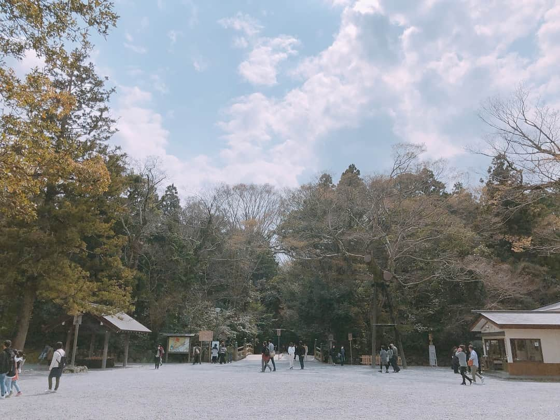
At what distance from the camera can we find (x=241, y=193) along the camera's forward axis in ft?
126

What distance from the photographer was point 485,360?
65.6ft

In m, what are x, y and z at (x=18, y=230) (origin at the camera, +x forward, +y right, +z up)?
(15.34, -10.26, -0.80)

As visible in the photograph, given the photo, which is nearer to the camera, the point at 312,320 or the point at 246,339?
the point at 312,320

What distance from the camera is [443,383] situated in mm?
13094

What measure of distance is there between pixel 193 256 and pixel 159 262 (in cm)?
275

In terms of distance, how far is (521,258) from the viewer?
27734mm

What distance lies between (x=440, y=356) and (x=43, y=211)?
25.0 meters

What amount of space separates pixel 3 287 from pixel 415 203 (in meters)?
21.1

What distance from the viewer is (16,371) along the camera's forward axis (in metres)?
9.01

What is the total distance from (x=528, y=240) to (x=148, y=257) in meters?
24.5

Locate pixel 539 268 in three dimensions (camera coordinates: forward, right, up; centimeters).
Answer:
(2628, 1745, -395)

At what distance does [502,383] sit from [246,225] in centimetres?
2453

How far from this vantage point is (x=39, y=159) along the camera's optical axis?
314 inches

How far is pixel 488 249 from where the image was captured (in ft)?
86.6

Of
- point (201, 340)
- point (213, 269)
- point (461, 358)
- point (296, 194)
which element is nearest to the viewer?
point (461, 358)

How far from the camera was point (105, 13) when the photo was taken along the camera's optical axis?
7.42 m

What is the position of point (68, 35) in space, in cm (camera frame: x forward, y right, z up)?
(757, -410, 338)

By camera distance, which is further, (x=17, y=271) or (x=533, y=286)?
(x=533, y=286)

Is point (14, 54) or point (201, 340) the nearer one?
point (14, 54)

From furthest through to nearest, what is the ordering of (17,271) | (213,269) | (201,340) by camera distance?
(213,269), (201,340), (17,271)

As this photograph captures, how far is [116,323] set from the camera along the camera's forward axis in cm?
1856

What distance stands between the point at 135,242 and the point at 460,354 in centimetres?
2260
